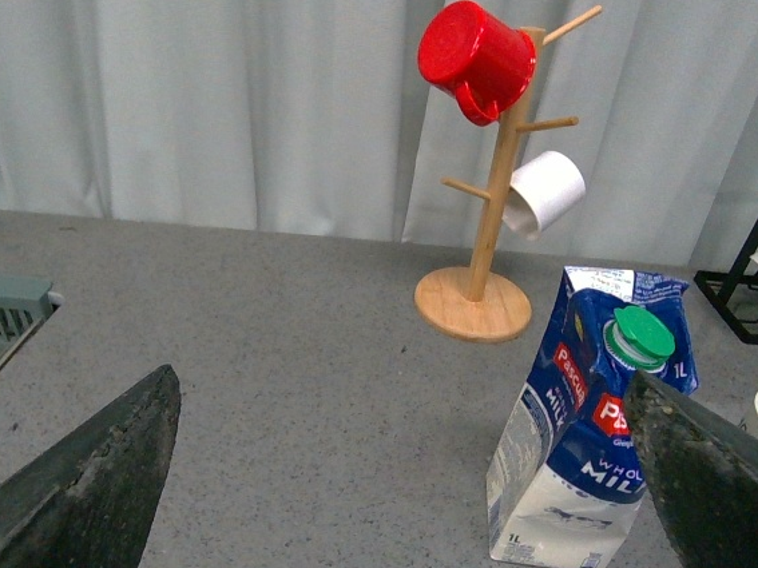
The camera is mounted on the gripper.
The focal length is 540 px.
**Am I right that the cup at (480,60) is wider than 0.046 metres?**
yes

